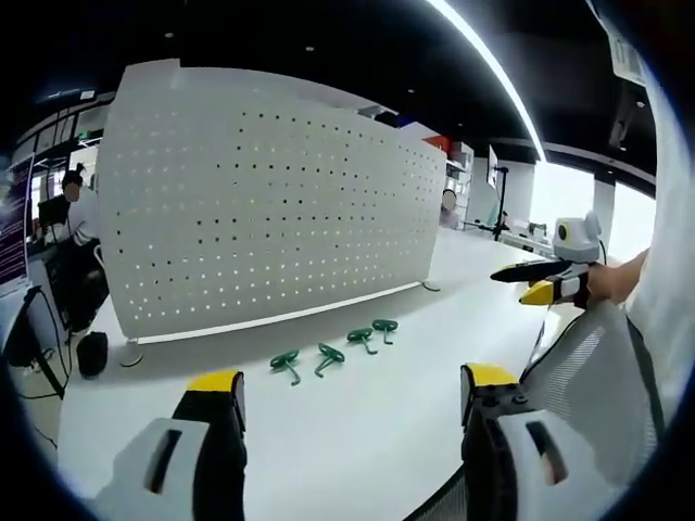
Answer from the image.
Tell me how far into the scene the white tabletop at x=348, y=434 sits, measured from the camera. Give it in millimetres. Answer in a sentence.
Seen from the camera, the white tabletop at x=348, y=434 lies at a depth of 191 mm.
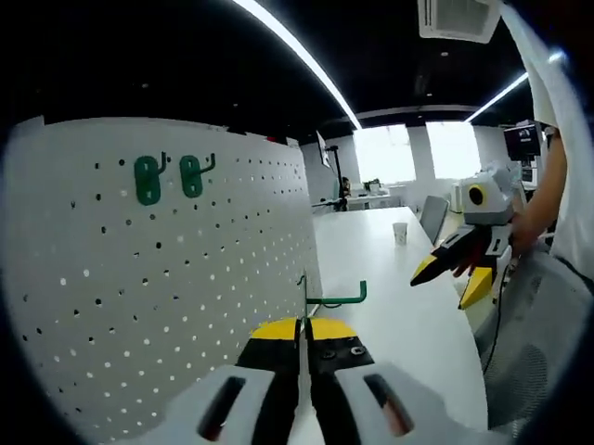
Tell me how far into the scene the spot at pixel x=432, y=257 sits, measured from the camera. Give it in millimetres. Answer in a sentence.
Seen from the camera, the spot at pixel x=432, y=257 lies at a depth of 205 mm.
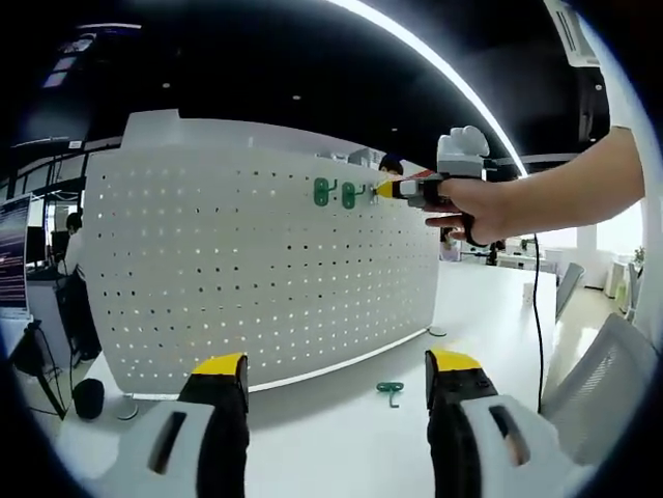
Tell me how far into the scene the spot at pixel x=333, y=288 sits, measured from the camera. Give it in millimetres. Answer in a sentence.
Seen from the camera, the spot at pixel x=333, y=288 lies at a depth of 356 mm.
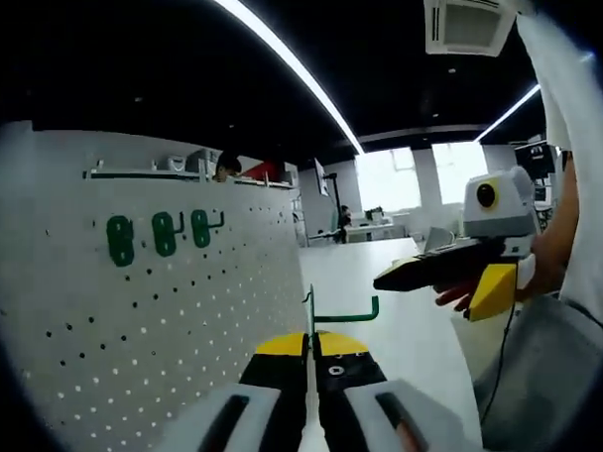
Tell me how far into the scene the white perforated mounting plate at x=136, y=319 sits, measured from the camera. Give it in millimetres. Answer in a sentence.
Seen from the camera, the white perforated mounting plate at x=136, y=319 lies at a depth of 134 mm.
